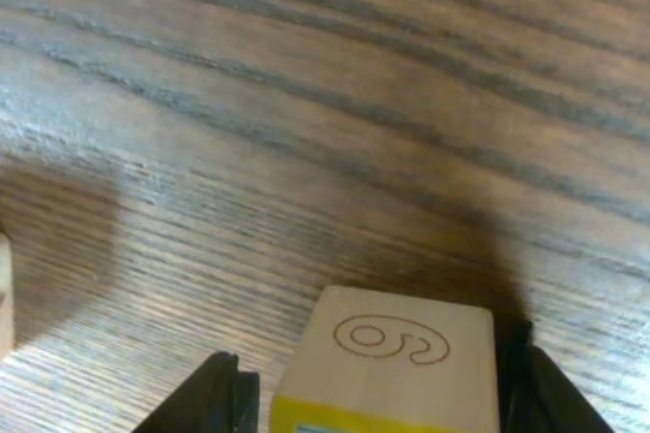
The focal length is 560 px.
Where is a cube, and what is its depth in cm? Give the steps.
Pixel: (384, 406)
Edge pixels: (279, 389), (496, 389)
Apparent span = 496 - 279 = 217 px
True span: about 3.0 cm
Distance = focal length * true span / apparent span = 560 * 3.0 / 217 = 7.7 cm
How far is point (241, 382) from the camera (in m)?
0.09
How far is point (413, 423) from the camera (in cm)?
7.2
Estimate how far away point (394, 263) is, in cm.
9.8
